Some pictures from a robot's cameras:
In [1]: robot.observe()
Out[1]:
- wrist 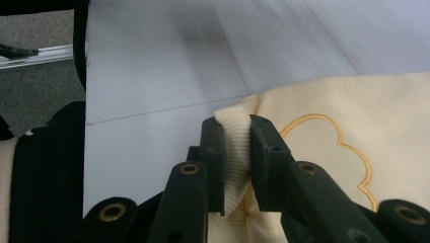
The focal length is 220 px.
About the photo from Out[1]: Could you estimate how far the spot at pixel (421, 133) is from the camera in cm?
Around 13.8 centimeters.

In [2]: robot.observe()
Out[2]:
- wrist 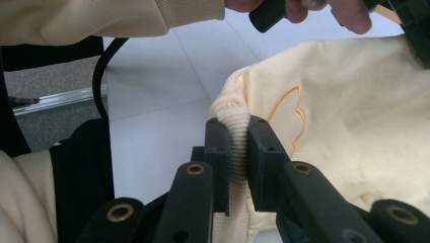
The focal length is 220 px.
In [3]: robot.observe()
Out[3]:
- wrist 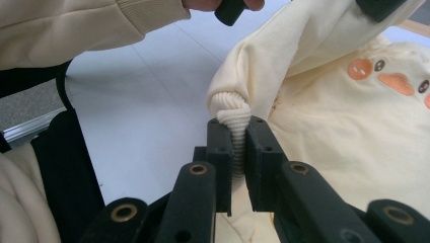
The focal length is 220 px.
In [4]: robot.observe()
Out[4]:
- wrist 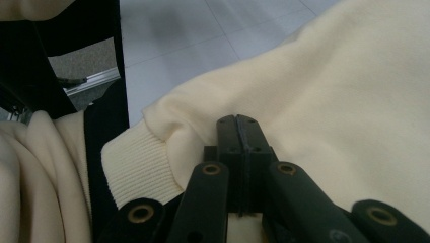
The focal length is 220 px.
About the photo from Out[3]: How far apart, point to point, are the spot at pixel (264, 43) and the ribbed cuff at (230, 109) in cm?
I'd say 4.6 centimeters.

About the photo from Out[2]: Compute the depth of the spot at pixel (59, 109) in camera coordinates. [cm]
Roughly 104.3 centimeters from the viewpoint.

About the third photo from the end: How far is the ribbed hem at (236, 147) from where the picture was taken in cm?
Depth: 9.2 centimeters.

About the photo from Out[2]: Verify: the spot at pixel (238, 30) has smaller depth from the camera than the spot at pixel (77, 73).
yes

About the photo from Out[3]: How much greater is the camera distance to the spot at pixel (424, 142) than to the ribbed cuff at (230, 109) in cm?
Around 10.6 centimeters, I think.

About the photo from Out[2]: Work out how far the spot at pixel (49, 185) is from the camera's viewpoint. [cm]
The camera is 23.6 centimeters from the spot at pixel (49, 185).

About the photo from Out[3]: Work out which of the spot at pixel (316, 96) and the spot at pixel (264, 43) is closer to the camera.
The spot at pixel (264, 43), it seems.

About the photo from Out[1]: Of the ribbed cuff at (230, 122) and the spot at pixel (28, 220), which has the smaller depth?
The ribbed cuff at (230, 122) is nearer.

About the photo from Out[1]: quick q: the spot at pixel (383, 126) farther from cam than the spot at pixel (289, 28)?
no

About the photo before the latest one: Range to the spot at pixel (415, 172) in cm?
Around 19.0 centimeters.

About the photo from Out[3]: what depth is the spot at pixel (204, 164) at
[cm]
I'd say 7.2 centimeters.

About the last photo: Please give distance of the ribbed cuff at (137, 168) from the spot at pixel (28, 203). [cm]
The distance is about 13.3 centimeters.

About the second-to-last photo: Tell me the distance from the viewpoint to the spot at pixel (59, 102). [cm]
About 118.5 centimeters from the camera.

